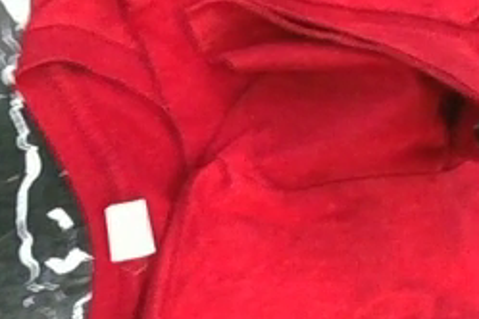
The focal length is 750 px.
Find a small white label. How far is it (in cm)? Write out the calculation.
Pixel: (131, 243)
Edges: (125, 203), (134, 258)
Span in the image = sqrt((134 - 125)^2 + (258 - 203)^2) = 56 px
True span ≈ 2.6 cm
Distance from the camera = focal length * true span / span in the image = 750 * 2.6 / 56 = 34.8 cm
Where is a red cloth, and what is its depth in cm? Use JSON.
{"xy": [277, 72], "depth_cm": 37.3}
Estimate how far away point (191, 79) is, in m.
0.37
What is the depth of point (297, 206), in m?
0.37
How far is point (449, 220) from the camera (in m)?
0.39
